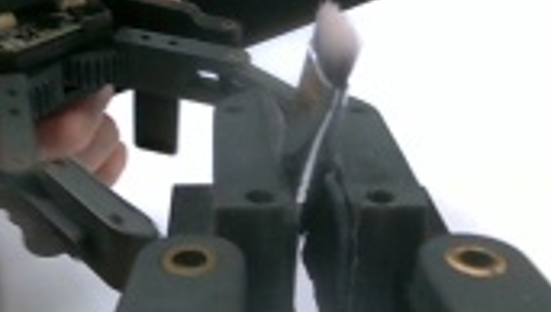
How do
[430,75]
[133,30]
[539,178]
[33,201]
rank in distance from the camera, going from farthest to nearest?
[430,75]
[539,178]
[133,30]
[33,201]

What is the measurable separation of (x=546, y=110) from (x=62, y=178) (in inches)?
10.72

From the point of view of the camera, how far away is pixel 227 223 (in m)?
0.076

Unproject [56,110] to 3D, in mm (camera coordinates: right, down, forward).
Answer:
(-80, -17, 249)

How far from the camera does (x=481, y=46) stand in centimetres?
44.5

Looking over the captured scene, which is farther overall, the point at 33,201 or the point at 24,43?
the point at 24,43

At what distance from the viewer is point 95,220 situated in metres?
0.172

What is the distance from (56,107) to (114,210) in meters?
0.090

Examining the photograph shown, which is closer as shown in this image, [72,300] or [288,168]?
[288,168]

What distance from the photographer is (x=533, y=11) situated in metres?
0.469

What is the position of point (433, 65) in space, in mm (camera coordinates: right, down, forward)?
(97, -57, 439)

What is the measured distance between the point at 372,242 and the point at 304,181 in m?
0.012

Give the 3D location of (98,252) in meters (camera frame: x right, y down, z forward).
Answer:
(-0.045, 0.024, 0.176)

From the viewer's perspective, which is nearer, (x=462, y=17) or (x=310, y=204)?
(x=310, y=204)

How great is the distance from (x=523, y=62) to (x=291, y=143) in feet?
1.192

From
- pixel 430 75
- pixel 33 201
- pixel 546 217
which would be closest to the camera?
pixel 33 201

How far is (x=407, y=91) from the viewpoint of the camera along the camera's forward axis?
0.422 m

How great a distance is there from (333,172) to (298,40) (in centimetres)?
45.2

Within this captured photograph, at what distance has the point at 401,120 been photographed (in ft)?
1.297

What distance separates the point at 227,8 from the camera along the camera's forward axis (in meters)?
1.014

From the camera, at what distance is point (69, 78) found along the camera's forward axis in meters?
0.242

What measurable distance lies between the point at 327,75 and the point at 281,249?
0.070ft

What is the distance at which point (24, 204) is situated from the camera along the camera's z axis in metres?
0.188
